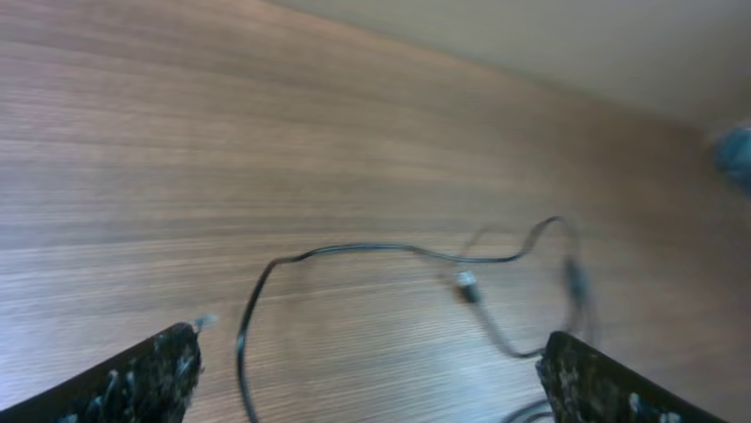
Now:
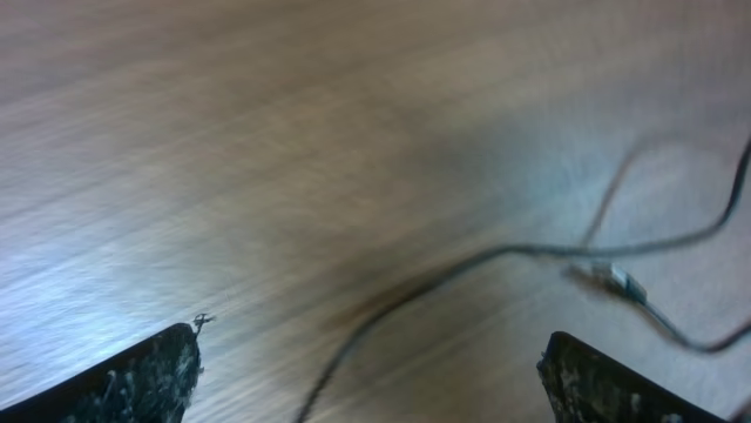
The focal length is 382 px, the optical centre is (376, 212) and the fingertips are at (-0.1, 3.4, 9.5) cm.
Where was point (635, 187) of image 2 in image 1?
[484, 247]
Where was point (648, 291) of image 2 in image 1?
[486, 302]
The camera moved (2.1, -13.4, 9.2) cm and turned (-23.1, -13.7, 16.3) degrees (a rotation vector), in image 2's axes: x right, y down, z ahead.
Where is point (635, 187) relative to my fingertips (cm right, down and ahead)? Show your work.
Same point in image 1: (484, 247)
Lens distortion: small
Corrected for the turn = (484, 247) rotated by (23.1, 13.7, -16.3) degrees = (586, 32)
Disparity in y = 32 - 187 = -155 px
Pixels from centre = 32 - 212 = -180 px
Depth = (focal length * move down - pixels from centre * move ahead) / disparity = (382 * (-13.4) - (-180) * 9.2) / (-155) = (-5118.8 - (-1656)) / (-155) = -3462.8 / (-155) = 22.3 cm
Right of the camera ≈ 15.3 cm
Down from the camera ≈ -1.5 cm
Offset = (right, down, depth) - fingertips = (15.3, -1.5, 22.3) - (-0.1, 3.4, 9.5) = (15.4, -4.9, 12.8) cm
Would closing now pinch that exact spot? no
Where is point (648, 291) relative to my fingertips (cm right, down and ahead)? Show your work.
Same point in image 1: (486, 302)
Lens distortion: small
Corrected for the turn = (486, 302) rotated by (23.1, 13.7, -16.3) degrees = (596, 95)
Disparity in y = 95 - 291 = -196 px
Pixels from centre = 95 - 212 = -117 px
Depth = (focal length * move down - pixels from centre * move ahead) / disparity = (382 * (-13.4) - (-117) * 9.2) / (-196) = (-5118.8 - (-1076.4)) / (-196) = -4042.4 / (-196) = 20.6 cm
Right of the camera ≈ 14.9 cm
Down from the camera ≈ 4.3 cm
Offset = (right, down, depth) - fingertips = (14.9, 4.3, 20.6) - (-0.1, 3.4, 9.5) = (15.0, 0.9, 11.1) cm
Would closing now pinch that exact spot? no
